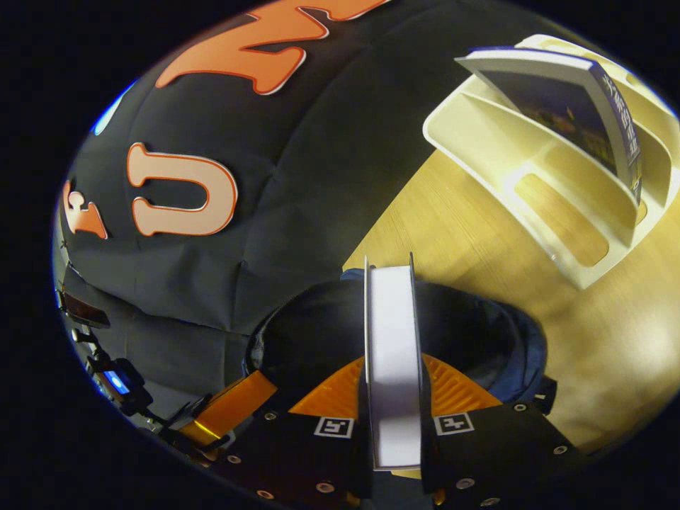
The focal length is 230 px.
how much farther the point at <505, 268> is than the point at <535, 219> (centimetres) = 4.4
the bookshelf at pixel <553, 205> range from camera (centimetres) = 19.8
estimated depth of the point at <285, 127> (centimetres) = 34.7
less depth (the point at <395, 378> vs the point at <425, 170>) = point at <395, 378>
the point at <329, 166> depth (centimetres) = 44.7
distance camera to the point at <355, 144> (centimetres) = 41.5
